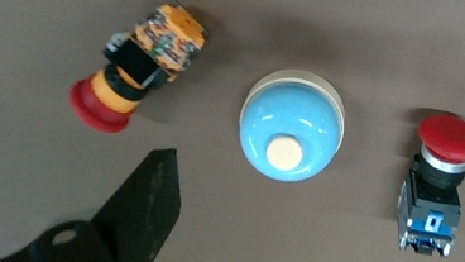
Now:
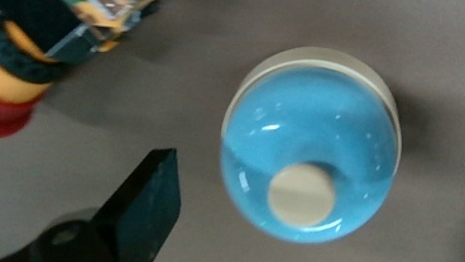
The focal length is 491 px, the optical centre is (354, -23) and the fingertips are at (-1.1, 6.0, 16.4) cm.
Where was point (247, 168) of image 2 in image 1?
[254, 142]
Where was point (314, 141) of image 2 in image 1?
[290, 123]
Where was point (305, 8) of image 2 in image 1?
[283, 47]
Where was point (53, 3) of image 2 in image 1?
[144, 57]
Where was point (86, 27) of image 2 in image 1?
[161, 69]
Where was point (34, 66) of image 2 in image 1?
[133, 91]
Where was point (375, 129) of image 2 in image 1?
[324, 115]
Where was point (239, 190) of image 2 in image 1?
[251, 153]
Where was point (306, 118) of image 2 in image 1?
[285, 111]
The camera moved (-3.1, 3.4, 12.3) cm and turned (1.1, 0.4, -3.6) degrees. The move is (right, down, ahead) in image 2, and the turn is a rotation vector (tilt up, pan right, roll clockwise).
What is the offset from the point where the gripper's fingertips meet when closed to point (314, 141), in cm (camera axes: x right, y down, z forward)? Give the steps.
In image 1: (290, 123)
Lens distortion: small
Without the rotation = (290, 123) rotated by (-1.1, -0.4, 3.6) degrees = (277, 129)
Disparity in x = 277 - 314 = -37 px
Pixels from centre = 277 - 354 = -77 px
Depth = (focal length * move right - pixels from centre * move ahead) / disparity = (491 * (-3.1) - (-77) * 12.3) / (-37) = (-1522.1 - (-947.1)) / (-37) = -575 / (-37) = 15.5 cm
Right of the camera = (x - centre x) * depth / focal length = (314 - 354) * 15.5 / 491 = -1.3 cm
Down from the camera = (y - centre y) * depth / focal length = (141 - (-23)) * 15.5 / 491 = 5.2 cm
From the fingertips = (right, down, depth) - fingertips = (-1.3, 5.2, 15.5) - (-1.1, 6.0, 16.4) = (-0.2, -0.8, -0.9) cm
If I closed now, would that point be between the fingertips? yes
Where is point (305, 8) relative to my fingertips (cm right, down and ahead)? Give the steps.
In image 1: (283, 47)
Lens distortion: small
Without the rotation = (283, 47) rotated by (-1.1, -0.4, 3.6) degrees = (275, 52)
Disparity in y = 52 - 8 = 44 px
Pixels from centre = 52 - (-23) = 75 px
Depth = (focal length * move down - pixels from centre * move ahead) / disparity = (491 * 3.4 - 75 * 12.3) / 44 = (1669.4 - 922.5) / 44 = 746.9 / 44 = 17.0 cm
Right of the camera = (x - centre x) * depth / focal length = (305 - 354) * 17.0 / 491 = -1.7 cm
Down from the camera = (y - centre y) * depth / focal length = (8 - (-23)) * 17.0 / 491 = 1.1 cm
From the fingertips = (right, down, depth) - fingertips = (-1.7, 1.1, 17.0) - (-1.1, 6.0, 16.4) = (-0.6, -4.9, 0.6) cm
If I closed now, would that point be between the fingertips? no
